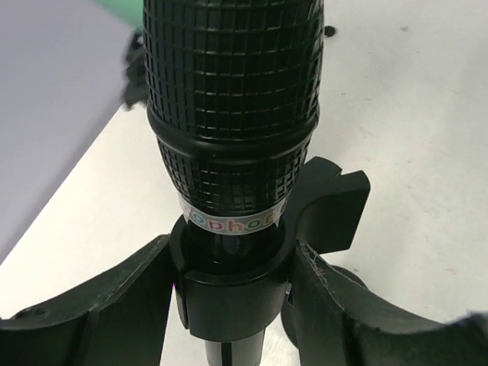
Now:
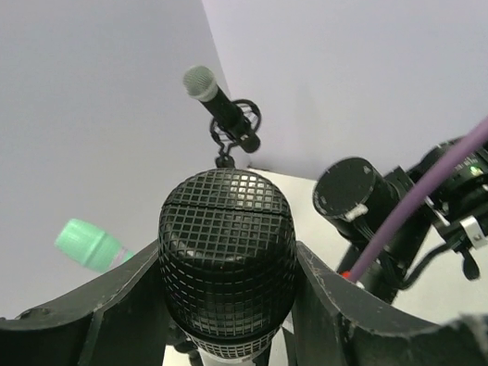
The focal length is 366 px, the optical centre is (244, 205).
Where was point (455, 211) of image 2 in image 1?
out of view
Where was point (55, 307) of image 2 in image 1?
on the gripper
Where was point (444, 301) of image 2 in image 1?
out of view
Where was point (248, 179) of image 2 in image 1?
moved
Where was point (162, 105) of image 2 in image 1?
out of view
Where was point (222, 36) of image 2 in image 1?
out of view
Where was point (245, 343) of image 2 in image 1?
moved
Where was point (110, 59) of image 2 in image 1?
out of view
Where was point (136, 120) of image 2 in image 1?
out of view
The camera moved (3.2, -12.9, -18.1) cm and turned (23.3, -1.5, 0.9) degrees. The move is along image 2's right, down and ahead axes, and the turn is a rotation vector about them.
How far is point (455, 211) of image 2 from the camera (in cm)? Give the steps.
In image 1: out of view, so can't triangulate
Depth by eye ≈ 28.7 cm
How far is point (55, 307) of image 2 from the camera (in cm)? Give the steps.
In image 1: it moves with the camera, so can't triangulate
Depth by eye ≈ 7.8 cm
